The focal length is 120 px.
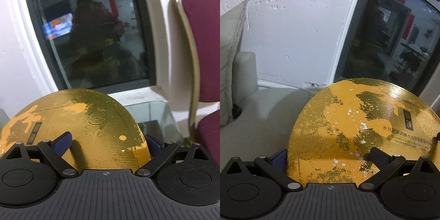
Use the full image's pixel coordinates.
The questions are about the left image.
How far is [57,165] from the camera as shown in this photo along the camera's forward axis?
0.206 ft

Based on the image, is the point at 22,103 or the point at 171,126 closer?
the point at 171,126

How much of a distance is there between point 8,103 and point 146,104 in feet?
2.20

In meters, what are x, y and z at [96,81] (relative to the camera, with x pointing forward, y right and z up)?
(0.575, -0.062, 0.132)

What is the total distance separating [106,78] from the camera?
565 millimetres

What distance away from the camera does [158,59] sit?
1.528ft

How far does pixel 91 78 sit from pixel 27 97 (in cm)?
31.0

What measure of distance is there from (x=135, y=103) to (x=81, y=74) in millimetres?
270

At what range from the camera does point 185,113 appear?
49.6cm

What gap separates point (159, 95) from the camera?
20.67 inches

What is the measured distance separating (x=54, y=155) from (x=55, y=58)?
0.54 m

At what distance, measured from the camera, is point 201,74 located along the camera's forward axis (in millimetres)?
308

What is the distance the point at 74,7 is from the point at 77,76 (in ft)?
1.03

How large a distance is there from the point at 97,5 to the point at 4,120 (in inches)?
28.94

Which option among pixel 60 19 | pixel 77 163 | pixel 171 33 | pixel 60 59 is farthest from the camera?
pixel 60 59

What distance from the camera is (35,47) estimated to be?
1.367 feet

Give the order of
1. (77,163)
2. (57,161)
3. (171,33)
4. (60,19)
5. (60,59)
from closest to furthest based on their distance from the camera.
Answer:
1. (57,161)
2. (77,163)
3. (171,33)
4. (60,19)
5. (60,59)

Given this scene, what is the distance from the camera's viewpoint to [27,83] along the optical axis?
1.448ft

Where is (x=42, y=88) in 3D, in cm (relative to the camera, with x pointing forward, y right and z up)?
(47.6, -28.2, 8.9)

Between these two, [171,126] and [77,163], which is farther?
[171,126]

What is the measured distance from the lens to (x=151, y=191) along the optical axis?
0.04m

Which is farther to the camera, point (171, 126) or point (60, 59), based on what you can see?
point (60, 59)

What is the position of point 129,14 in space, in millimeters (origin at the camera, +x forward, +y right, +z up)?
(381, 78, 366)
